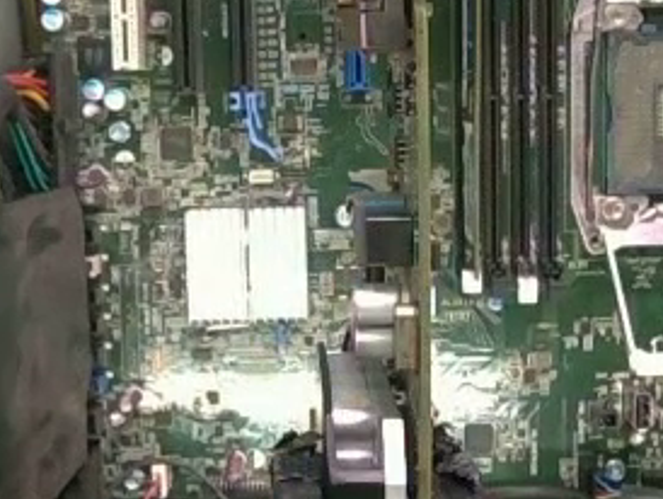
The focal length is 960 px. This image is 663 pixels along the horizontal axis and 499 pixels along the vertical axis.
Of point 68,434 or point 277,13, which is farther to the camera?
point 277,13

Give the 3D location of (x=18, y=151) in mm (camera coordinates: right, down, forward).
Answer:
(-103, -32, 312)

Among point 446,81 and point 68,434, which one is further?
point 446,81

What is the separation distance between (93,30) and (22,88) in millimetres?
43

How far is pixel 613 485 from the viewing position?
1.168 ft

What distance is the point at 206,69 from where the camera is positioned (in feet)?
1.128

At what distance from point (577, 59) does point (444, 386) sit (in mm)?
130

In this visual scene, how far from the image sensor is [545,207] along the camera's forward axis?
0.349m

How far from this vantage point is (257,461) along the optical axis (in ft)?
1.209

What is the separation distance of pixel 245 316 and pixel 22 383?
0.097m

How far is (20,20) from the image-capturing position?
340mm

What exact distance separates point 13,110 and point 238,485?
0.537 ft

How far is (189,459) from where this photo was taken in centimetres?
36.8

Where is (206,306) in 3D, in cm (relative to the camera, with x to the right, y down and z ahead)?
(-4.6, 2.1, 35.2)

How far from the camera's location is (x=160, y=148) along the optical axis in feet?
1.143

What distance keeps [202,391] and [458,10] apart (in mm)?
170

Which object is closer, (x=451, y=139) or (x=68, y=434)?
(x=68, y=434)

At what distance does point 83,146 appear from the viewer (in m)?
0.347

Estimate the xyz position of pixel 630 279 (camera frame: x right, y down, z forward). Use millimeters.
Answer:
(111, 11, 355)

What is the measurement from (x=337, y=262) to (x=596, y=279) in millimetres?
96

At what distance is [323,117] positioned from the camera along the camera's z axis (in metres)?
0.347
